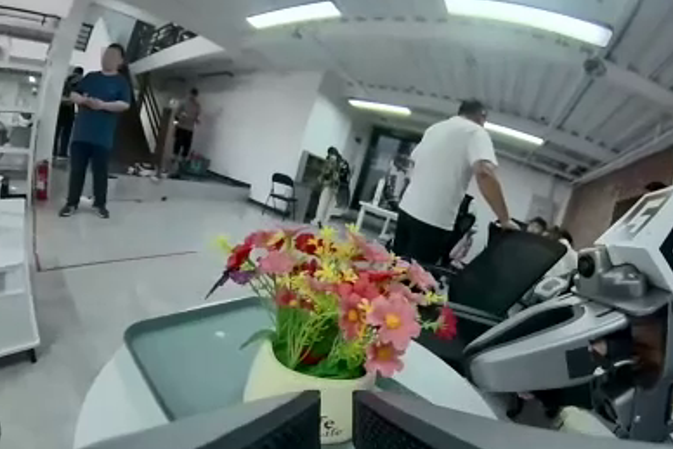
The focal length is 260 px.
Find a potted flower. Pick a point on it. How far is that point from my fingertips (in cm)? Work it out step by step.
Where the fingertips would meet: pixel (357, 384), depth ≈ 11.0 cm
Potted flower: pixel (351, 305), depth ≈ 15.9 cm
Forward = object depth − fingertip depth = 15.9 − 11.0 = 4.9 cm
Right of the fingertips ≈ -0.1 cm
Down from the fingertips ≈ -2.8 cm
Straight-line distance = √(forward² + right² + down²) = √(4.9² + (-0.1)² + (-2.8)²) = 5.6 cm
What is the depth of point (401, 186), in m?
3.009
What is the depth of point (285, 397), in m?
0.096
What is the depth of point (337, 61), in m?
3.539
